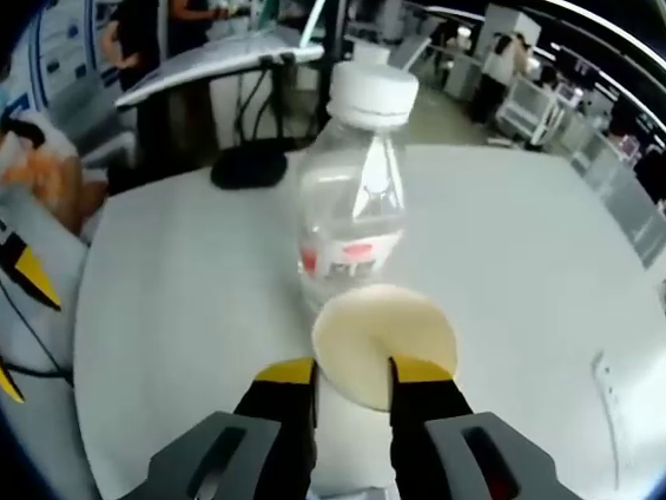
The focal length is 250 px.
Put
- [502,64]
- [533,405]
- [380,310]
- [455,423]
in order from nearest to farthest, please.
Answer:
[455,423] → [380,310] → [533,405] → [502,64]

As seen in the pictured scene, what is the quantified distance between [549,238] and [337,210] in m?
0.378

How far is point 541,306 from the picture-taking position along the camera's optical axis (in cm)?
21.0

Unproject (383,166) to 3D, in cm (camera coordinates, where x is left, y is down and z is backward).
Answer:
(-2.0, -3.3, -9.3)

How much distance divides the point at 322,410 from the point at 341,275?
4.16 inches

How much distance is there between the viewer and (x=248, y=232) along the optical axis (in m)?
0.243

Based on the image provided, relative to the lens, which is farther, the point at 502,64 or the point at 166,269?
the point at 502,64

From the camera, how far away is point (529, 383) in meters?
0.158

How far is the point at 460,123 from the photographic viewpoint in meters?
2.383

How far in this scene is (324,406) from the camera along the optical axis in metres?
0.155

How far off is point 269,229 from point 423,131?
2344mm

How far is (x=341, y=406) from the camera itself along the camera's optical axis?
15.5 centimetres

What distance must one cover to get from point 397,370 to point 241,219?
8.67 inches

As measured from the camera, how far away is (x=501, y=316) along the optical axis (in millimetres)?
203

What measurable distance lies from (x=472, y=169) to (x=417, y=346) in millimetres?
367

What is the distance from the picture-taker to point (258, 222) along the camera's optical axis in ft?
0.825

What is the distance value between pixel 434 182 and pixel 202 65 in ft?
1.099

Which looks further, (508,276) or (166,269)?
(508,276)

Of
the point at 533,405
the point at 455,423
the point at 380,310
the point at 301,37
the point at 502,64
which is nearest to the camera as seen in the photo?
the point at 455,423

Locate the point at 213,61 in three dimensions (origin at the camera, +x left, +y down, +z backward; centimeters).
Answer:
(13.7, -20.8, -19.6)

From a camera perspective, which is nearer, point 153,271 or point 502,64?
point 153,271

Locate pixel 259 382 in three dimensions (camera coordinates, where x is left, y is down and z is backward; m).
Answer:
(0.027, 0.047, -0.078)

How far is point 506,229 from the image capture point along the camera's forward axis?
27.8cm
